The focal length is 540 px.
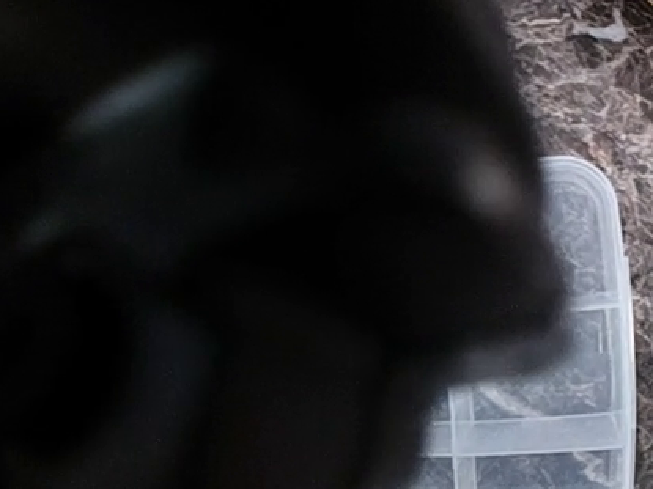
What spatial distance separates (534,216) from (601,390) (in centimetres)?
3.9

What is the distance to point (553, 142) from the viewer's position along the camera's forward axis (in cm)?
10.3

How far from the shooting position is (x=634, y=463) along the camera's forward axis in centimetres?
9.5

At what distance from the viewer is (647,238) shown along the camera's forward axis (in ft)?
0.314

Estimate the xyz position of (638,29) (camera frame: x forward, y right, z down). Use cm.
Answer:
(9.5, 6.6, -4.6)

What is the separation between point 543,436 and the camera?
103 mm

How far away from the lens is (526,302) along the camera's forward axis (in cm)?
10.6

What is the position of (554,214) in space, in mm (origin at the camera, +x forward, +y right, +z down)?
(103, 47, -6)

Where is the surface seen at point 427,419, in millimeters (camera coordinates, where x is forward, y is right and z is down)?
(114, 22, 38)

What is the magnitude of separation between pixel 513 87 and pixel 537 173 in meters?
0.019

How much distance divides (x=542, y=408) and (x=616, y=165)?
5.2 cm

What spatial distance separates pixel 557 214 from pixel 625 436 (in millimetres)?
49

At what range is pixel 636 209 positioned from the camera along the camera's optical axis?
0.097m

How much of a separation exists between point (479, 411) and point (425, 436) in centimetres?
1.3

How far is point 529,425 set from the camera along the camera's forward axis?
105mm

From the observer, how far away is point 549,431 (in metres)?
0.103

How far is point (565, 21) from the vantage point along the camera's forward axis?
102 millimetres

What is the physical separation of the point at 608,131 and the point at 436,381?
64 mm
